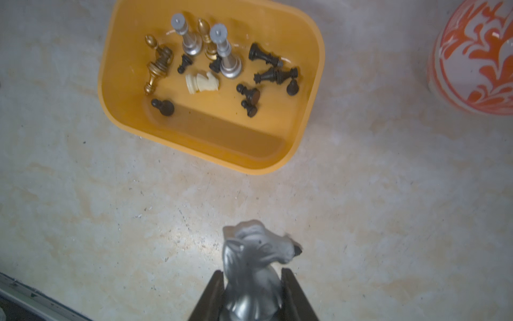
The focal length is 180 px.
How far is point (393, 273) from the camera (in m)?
0.241
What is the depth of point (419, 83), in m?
0.228
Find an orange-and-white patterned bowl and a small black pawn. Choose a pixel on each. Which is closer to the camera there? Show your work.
Orange-and-white patterned bowl: pixel (467, 57), depth ≈ 20.7 cm
Small black pawn: pixel (252, 94), depth ≈ 23.4 cm
Compare the depths: 20.7 < 23.4
Answer: orange-and-white patterned bowl
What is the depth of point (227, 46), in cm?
20.3
